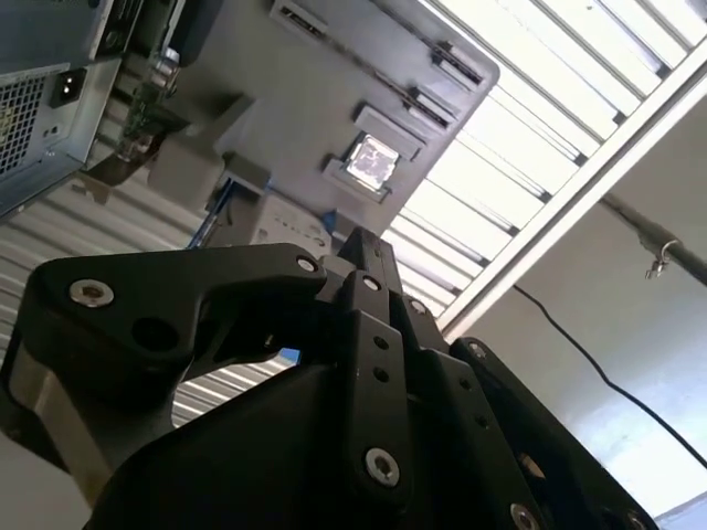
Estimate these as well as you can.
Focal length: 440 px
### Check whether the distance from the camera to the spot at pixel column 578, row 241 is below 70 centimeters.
no

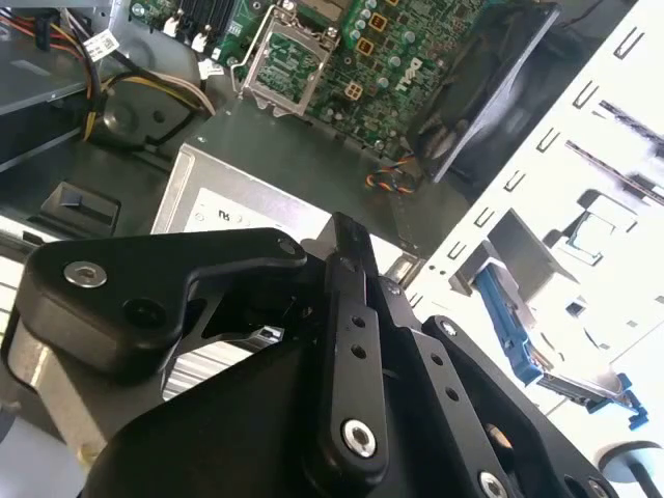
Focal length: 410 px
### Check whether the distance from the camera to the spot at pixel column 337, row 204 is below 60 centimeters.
yes

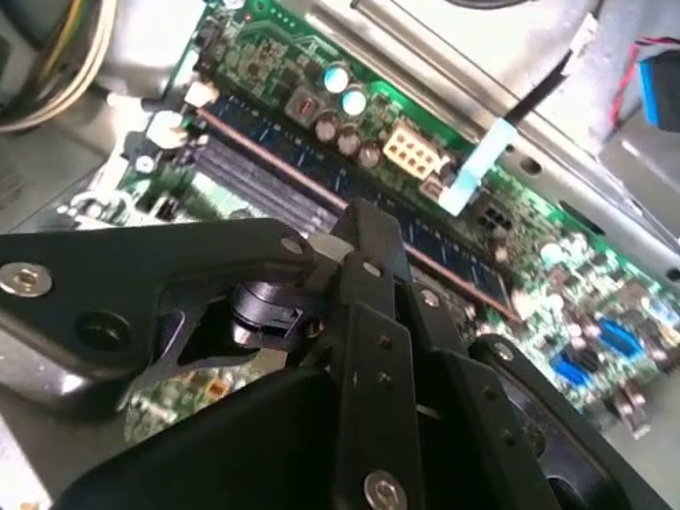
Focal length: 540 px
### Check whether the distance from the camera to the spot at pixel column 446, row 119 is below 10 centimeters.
no

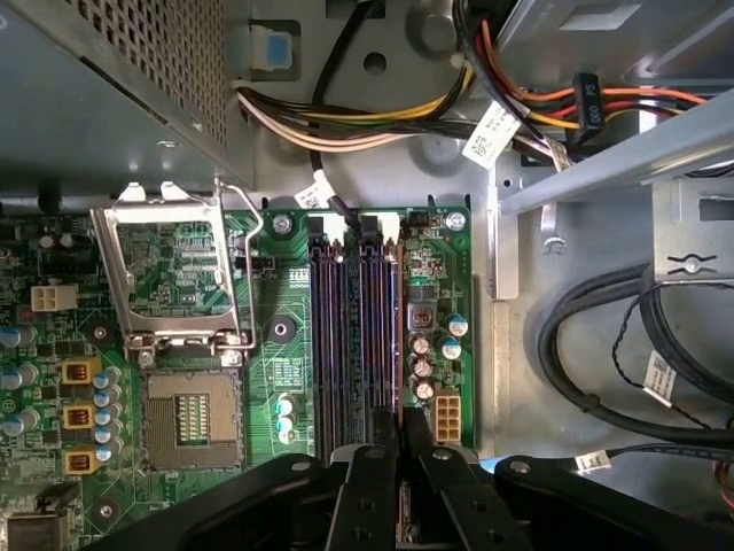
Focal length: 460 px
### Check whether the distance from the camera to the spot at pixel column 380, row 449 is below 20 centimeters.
yes

